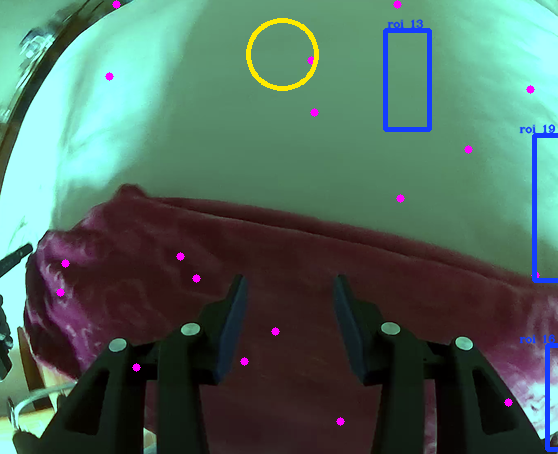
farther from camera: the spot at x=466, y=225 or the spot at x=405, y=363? the spot at x=466, y=225
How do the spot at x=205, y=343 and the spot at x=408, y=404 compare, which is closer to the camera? the spot at x=408, y=404
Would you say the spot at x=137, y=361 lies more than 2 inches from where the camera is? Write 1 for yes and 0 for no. 1
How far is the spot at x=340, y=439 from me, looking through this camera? 5.3 inches
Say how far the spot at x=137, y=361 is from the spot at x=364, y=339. 3.3 inches
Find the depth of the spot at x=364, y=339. 3.2 inches
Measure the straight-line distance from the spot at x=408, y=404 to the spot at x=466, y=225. 6.5 inches
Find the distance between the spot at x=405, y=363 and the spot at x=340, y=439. 5.2 inches
